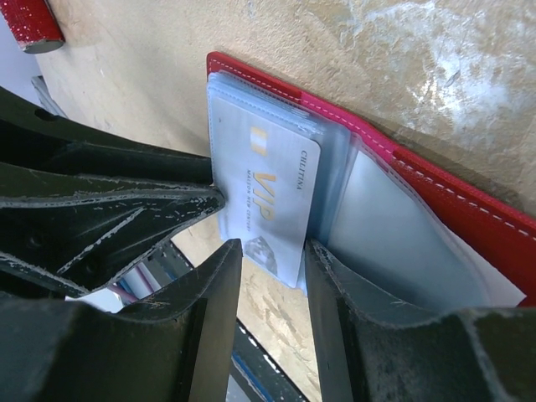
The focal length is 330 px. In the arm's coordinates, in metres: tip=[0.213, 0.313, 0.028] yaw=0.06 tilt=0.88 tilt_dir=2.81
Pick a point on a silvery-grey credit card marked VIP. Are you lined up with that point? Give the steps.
Silvery-grey credit card marked VIP: pixel (268, 188)
Where the gripper would land if lowered straight down: (280, 240)
Error right in the picture ≈ -0.005 m
Error up in the picture ≈ 0.026 m
Picture right, in the arm's axes = (cos(yaw), sin(yaw)) = (cos(0.06), sin(0.06)) = (0.998, 0.060)
Picture up, in the arm's axes = (-sin(yaw), cos(yaw)) = (-0.060, 0.998)
Move = error right * picture right + error up * picture up = -0.005 * (0.998, 0.060) + 0.026 * (-0.060, 0.998) = (-0.007, 0.026) m
Target = tip + move = (0.213, 0.313) + (-0.007, 0.026) = (0.206, 0.339) m
Distance to move = sqrt((-0.007)^2 + 0.026^2) = 0.027 m
Lined up (within 0.02 m)? 0.027 >= 0.02, so no
